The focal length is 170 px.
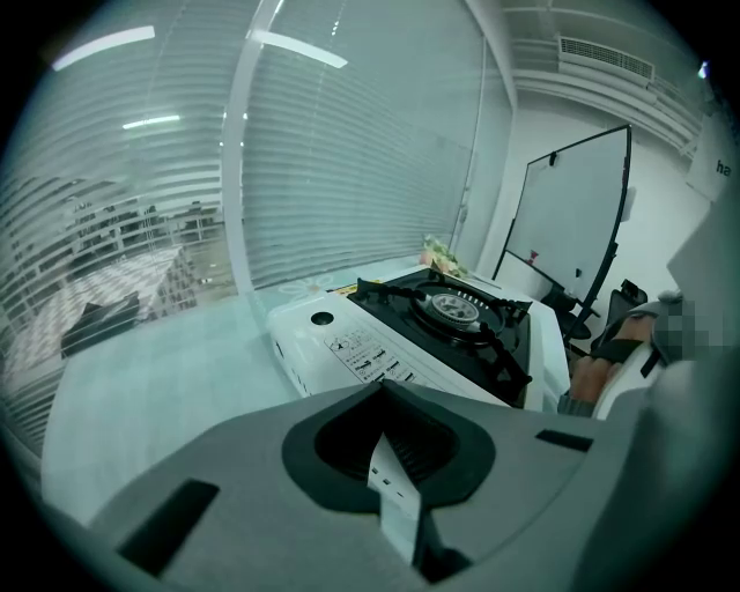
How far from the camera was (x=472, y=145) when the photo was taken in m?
0.734

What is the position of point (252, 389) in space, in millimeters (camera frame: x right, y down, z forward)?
(-143, 109, 164)

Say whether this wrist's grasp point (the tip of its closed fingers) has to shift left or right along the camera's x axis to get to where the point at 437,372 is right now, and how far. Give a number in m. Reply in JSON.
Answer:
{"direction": "right", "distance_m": 0.042}

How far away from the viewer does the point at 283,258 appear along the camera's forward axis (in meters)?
0.393

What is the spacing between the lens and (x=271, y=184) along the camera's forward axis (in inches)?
11.64

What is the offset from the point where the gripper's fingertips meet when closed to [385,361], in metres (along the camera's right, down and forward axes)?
(0.000, -0.001, 0.023)

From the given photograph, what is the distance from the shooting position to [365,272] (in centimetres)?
50.9

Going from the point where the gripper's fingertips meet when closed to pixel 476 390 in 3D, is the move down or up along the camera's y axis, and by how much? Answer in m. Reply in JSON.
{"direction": "down", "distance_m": 0.021}

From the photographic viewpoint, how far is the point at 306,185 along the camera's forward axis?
0.349 meters

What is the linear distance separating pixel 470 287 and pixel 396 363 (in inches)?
8.92

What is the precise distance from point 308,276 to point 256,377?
0.296 metres

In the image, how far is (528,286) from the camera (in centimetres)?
155.1

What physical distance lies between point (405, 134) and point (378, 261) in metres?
0.448

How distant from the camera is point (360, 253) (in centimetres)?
56.8

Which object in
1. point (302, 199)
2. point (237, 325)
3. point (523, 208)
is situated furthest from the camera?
point (523, 208)

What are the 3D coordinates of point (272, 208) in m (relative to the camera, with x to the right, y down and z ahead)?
(-0.223, -0.188, 0.323)

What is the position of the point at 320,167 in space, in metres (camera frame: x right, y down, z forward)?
(-0.128, -0.304, 0.347)

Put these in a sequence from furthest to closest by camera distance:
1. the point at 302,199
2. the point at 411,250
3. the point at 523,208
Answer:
1. the point at 523,208
2. the point at 411,250
3. the point at 302,199

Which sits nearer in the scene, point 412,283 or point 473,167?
point 412,283

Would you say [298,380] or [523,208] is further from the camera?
[523,208]

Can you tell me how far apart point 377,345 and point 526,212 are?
1.935 metres

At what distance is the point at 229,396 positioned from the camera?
5.83 inches

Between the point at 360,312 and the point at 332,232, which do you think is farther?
the point at 332,232

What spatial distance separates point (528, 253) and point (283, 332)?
5.732 ft

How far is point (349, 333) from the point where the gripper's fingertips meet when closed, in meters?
0.059

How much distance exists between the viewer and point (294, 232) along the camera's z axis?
0.385 meters

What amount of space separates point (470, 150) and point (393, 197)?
2.281 feet
